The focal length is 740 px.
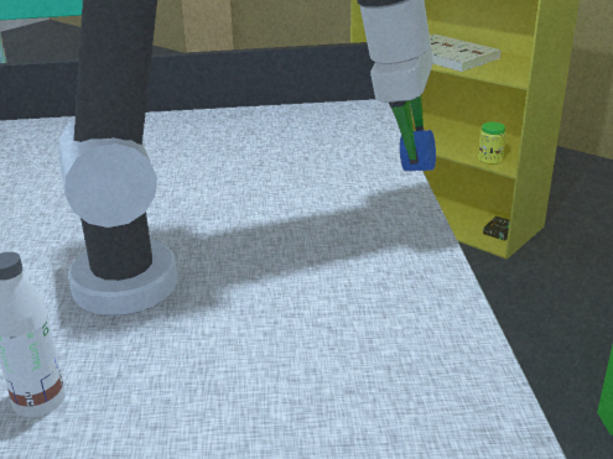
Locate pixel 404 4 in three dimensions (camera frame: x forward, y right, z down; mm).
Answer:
(857, 112, -260)

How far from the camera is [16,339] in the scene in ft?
2.268

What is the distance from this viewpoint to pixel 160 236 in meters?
1.048

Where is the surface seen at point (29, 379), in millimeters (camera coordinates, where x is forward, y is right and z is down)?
(717, -274, 148)

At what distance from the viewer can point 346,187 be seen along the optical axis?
1.171 meters

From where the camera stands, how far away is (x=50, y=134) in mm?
1389

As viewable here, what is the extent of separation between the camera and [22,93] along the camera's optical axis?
1.433 metres

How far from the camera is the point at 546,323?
77.74 inches

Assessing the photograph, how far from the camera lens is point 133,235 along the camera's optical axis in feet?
2.865

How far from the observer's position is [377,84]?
2.941ft

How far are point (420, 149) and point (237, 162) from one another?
1.278 feet

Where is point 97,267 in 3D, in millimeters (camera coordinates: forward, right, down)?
(890, -256, 47)

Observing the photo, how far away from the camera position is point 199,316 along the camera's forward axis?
886 mm
